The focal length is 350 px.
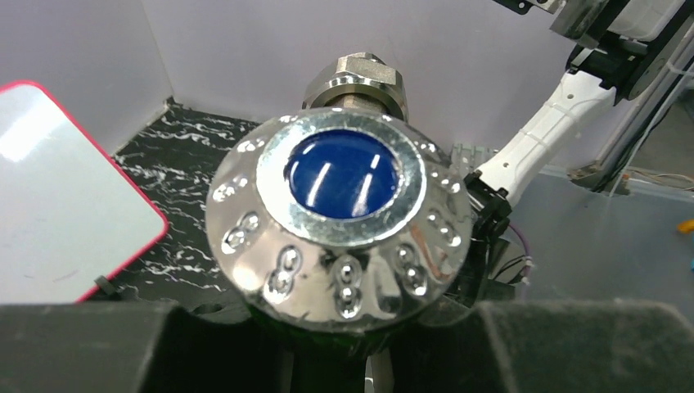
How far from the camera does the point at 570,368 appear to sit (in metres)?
0.030

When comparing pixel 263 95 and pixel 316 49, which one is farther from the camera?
pixel 263 95

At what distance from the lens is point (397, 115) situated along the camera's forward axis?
0.128 m

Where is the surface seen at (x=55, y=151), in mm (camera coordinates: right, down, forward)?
(-419, -72, 512)

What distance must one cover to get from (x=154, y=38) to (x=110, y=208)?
507mm

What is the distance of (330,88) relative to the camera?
123 mm

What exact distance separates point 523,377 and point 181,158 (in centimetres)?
82.8

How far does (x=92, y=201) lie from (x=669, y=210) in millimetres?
1011

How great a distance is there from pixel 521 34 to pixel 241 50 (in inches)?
22.37

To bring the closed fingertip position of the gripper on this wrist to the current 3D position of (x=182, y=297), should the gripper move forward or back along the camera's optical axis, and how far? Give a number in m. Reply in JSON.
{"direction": "forward", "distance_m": 0.387}

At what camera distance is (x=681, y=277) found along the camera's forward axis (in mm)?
563

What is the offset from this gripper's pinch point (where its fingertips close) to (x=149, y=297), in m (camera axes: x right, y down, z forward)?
(-0.289, 0.131, 0.385)

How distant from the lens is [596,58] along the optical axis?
44.4 centimetres

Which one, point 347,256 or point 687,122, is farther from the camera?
point 687,122

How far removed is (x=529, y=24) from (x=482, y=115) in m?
0.183

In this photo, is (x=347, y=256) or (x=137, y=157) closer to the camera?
(x=347, y=256)

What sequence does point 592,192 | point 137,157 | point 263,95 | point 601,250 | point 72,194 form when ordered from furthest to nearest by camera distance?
point 263,95 → point 137,157 → point 592,192 → point 601,250 → point 72,194

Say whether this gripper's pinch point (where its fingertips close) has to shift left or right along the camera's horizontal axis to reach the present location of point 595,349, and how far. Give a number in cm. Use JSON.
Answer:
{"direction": "right", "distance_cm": 2.5}

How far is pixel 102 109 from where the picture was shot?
758mm

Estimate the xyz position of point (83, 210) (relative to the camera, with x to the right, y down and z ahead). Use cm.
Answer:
(-38.3, 1.6, 52.2)

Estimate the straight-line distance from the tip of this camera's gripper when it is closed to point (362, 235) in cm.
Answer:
11.1

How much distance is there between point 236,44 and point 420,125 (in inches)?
17.62

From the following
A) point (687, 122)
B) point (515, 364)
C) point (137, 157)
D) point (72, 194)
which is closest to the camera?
point (515, 364)

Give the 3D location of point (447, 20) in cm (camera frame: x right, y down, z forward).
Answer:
(19.0, -31.8, 62.4)

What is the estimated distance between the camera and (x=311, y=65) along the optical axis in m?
0.762

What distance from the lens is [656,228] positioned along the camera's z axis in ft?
2.085

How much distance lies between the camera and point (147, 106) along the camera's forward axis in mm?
873
